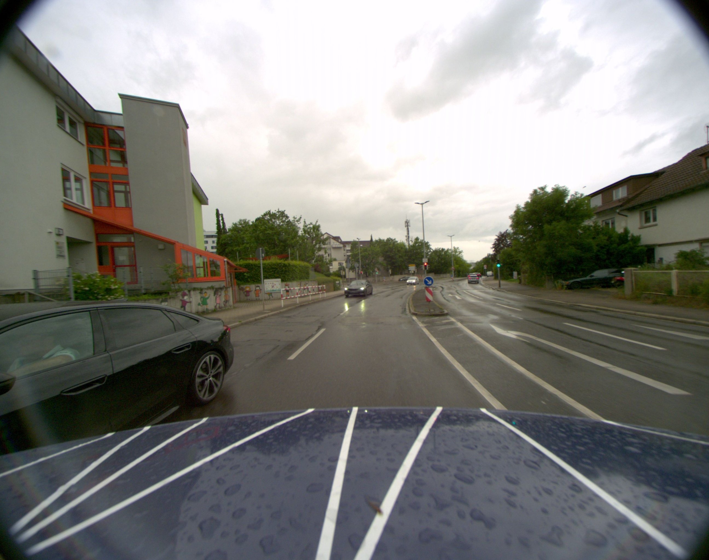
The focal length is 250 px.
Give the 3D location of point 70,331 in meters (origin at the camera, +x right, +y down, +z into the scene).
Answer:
(-2.38, 0.41, 2.07)

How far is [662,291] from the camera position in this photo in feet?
35.8

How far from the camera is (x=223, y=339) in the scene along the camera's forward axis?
3.78 m

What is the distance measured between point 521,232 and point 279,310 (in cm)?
2094

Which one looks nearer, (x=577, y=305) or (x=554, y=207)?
(x=577, y=305)

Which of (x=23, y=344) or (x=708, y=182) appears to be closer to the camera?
(x=23, y=344)

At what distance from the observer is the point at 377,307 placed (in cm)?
1330

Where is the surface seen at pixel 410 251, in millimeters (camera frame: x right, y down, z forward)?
(17412, -9971, 78652)

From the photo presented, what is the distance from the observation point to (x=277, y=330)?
8.45 meters

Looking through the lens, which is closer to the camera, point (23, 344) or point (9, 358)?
point (23, 344)

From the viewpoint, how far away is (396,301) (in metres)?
16.6

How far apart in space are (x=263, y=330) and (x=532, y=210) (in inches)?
887

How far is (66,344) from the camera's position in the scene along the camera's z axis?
7.08 ft

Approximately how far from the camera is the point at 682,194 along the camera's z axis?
614 inches

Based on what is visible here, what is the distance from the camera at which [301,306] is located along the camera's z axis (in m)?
14.9

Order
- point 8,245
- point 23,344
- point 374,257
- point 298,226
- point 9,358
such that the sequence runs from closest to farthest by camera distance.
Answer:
point 23,344
point 9,358
point 8,245
point 298,226
point 374,257

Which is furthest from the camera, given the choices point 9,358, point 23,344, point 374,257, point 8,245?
point 374,257

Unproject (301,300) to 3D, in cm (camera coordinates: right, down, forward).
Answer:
(-435, 138, 1972)

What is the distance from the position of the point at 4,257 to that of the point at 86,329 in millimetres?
11789

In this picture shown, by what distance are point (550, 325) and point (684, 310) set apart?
5.48m

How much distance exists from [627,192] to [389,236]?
56.5m

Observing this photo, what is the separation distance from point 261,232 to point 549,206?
129 feet

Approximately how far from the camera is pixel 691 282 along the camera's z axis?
9604 mm
